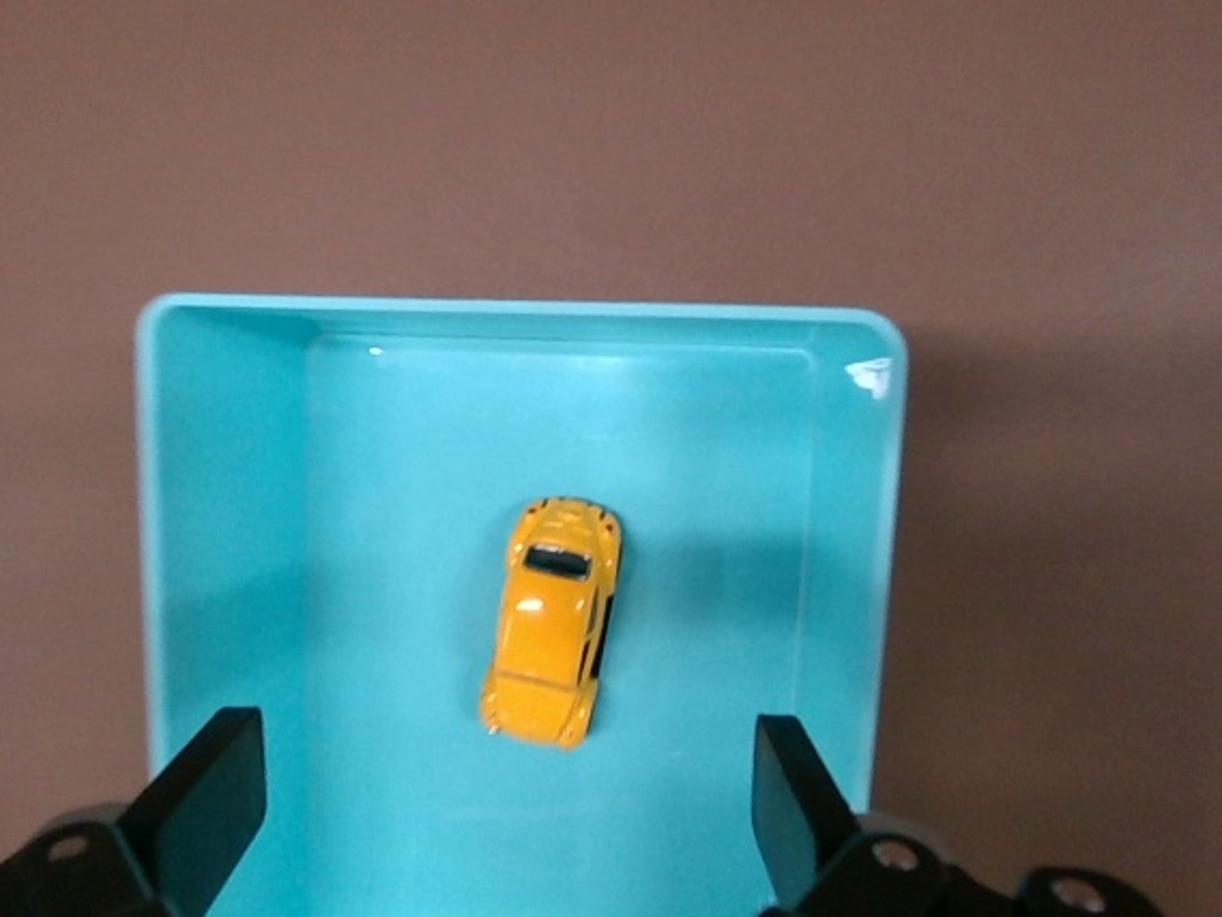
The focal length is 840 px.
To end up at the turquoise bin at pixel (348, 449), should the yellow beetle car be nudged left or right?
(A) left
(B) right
A

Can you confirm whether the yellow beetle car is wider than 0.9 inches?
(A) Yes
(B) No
A

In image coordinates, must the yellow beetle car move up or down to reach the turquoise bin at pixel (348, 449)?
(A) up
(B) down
A

